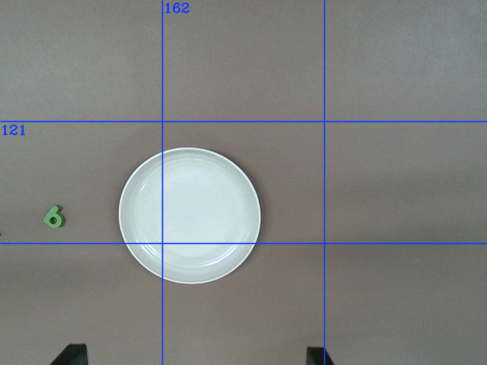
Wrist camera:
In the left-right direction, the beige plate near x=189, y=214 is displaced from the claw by four centimetres to the left.
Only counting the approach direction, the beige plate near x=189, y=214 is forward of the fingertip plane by thirty-eight centimetres.
